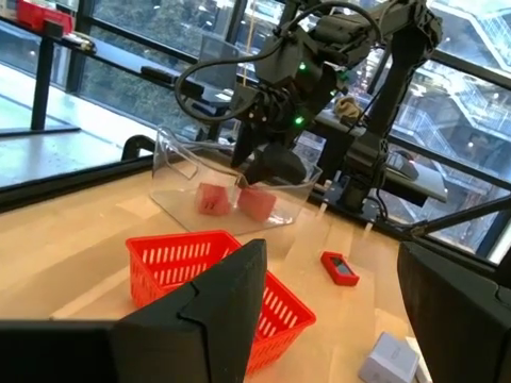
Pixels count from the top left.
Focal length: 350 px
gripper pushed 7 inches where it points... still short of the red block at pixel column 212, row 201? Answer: Yes
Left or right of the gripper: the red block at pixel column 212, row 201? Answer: left
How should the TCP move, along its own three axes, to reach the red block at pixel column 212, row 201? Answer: 5.2 inches left, 4.6 inches down, 13.9 inches forward
